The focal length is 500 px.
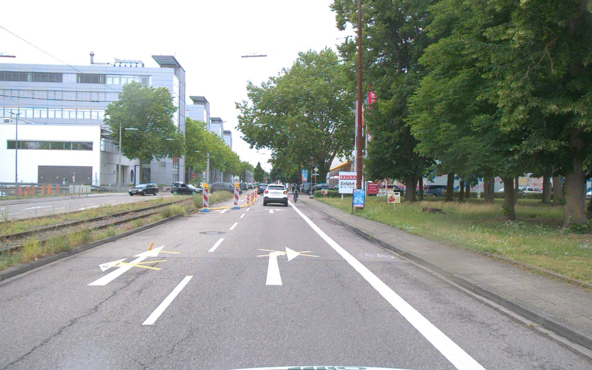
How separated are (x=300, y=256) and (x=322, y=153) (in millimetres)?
65880

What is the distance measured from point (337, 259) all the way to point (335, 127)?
60.6 metres

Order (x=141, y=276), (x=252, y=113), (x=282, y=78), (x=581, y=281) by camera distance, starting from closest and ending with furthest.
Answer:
(x=581, y=281) < (x=141, y=276) < (x=282, y=78) < (x=252, y=113)

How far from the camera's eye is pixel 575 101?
16634 mm

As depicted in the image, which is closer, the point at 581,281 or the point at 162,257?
the point at 581,281

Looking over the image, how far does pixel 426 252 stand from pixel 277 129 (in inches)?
2397

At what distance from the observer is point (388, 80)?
3695cm

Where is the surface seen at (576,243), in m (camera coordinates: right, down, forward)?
(7.58, 1.61, 13.71)

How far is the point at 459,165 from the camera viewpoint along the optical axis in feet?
68.8

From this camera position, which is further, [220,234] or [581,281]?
[220,234]

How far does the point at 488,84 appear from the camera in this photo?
20499mm

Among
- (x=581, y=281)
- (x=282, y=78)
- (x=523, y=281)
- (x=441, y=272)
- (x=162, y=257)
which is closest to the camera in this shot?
(x=581, y=281)

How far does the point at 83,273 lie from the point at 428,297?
5.93 m

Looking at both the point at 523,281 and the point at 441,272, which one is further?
the point at 441,272

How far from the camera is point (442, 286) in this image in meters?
8.12

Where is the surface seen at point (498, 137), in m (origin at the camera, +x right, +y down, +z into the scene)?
(7.74, -1.64, 19.53)

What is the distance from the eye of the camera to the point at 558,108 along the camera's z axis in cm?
1531

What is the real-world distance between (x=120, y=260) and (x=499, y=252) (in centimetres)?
791

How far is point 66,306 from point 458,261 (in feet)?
23.8

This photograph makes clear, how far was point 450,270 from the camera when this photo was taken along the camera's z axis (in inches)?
359

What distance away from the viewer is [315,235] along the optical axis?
54.7 ft

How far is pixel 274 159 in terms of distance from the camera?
3119 inches

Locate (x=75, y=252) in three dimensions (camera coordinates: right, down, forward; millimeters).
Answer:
(-4966, 1467, 10947)
